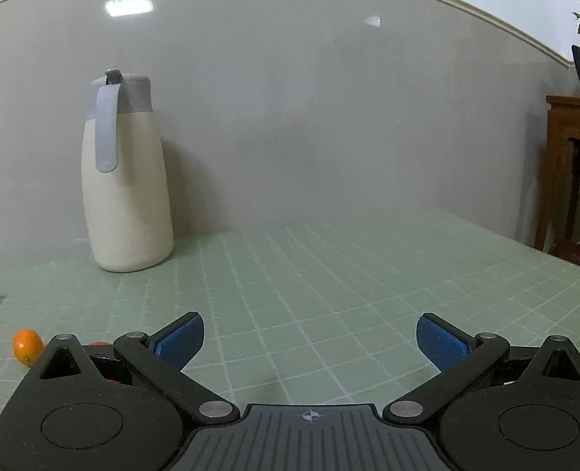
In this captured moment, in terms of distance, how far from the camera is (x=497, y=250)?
43.5 cm

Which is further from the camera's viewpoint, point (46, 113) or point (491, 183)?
point (491, 183)

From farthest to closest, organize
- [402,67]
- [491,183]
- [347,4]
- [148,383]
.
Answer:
[491,183] → [402,67] → [347,4] → [148,383]

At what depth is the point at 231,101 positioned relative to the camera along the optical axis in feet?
1.711

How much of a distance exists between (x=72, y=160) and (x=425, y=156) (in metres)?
0.705

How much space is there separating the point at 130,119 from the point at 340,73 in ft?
1.294

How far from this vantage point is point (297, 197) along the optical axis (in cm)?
60.1

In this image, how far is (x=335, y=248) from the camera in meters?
0.468

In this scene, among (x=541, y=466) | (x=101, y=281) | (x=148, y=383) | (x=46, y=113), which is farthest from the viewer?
(x=46, y=113)

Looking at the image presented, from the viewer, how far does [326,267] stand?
1.328ft

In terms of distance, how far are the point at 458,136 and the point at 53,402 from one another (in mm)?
815

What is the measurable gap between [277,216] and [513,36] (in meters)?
0.868

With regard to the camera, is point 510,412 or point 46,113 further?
point 46,113

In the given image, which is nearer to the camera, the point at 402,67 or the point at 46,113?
the point at 46,113

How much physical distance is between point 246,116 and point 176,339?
495 mm

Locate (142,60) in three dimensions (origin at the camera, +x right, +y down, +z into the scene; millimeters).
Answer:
(-256, -296, 457)

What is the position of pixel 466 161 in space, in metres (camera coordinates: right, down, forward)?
(0.428, -0.183, 0.698)

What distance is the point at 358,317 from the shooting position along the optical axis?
0.964 ft

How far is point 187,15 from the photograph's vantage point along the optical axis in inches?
17.90

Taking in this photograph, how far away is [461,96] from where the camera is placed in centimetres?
64.8

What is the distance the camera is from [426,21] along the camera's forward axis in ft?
1.880

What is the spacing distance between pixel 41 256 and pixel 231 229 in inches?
14.68

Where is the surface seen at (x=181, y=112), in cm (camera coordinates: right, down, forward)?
(-18.5, -20.6, 50.2)
